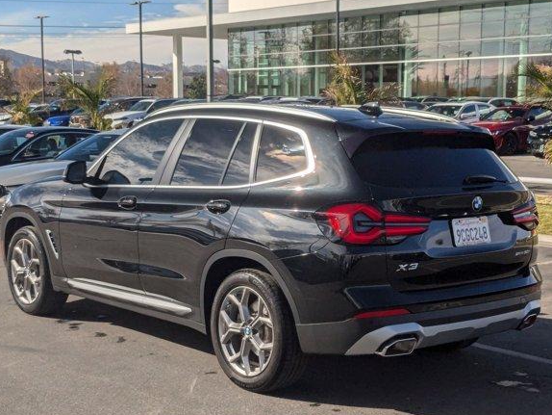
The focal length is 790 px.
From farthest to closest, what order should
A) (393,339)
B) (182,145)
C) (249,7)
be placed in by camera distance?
(249,7)
(182,145)
(393,339)

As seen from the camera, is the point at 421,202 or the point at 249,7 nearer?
the point at 421,202

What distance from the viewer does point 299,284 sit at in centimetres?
453

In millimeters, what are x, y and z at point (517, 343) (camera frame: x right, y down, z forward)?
(1870, 1048, 6117)

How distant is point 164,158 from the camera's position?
5696 mm

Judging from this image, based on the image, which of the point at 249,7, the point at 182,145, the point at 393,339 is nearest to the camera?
the point at 393,339

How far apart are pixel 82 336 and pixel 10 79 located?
7675 centimetres

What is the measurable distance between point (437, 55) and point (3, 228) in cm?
4195

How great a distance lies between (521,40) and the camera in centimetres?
4224

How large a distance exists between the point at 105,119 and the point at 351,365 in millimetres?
19824

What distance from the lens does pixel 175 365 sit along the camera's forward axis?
5.51 m

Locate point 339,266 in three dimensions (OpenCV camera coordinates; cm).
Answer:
(35, 32, 437)

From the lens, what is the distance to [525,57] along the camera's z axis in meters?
41.6

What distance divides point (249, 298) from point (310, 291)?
0.61m

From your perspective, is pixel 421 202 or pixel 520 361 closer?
pixel 421 202

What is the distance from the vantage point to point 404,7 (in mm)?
46649

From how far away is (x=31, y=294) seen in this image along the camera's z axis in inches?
272

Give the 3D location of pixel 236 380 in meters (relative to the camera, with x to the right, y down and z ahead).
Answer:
(-0.25, 1.10, 5.03)

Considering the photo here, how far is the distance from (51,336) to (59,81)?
65.1 ft

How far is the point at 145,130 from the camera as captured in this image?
237 inches

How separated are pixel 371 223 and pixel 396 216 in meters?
0.16

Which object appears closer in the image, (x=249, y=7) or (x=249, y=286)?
(x=249, y=286)

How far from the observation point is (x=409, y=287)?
14.6 feet
